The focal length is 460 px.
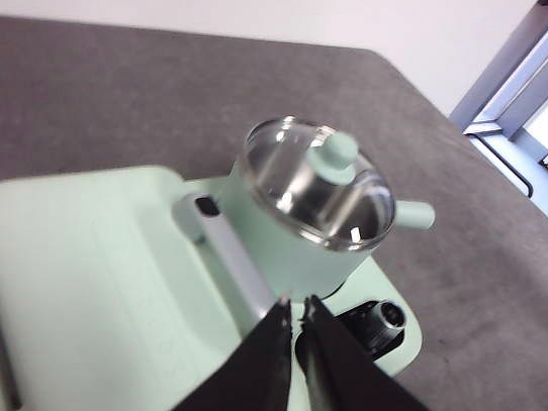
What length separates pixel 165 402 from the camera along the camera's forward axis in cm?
29.1

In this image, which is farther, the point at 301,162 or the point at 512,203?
the point at 512,203

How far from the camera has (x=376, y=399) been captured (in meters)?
0.074

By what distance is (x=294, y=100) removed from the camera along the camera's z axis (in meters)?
0.795

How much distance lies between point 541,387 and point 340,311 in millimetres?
316

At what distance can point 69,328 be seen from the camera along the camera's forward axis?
0.301 metres

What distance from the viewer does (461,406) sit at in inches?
19.19

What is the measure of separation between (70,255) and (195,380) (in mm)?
125

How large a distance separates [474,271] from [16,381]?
590mm

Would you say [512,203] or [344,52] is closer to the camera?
[512,203]

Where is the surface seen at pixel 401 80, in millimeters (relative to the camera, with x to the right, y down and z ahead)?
(299, -294, 1060)

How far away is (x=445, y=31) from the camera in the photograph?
125.5 centimetres

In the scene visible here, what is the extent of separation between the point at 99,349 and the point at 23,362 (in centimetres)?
4.1

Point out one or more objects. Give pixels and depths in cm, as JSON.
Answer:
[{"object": "lid", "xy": [318, 184], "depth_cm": 39.9}, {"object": "pot", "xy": [291, 246], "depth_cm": 37.2}]

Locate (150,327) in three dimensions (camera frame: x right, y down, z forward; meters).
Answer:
(-0.084, 0.083, 0.320)

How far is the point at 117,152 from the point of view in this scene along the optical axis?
0.543 meters

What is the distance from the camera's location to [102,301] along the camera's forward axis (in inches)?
12.64
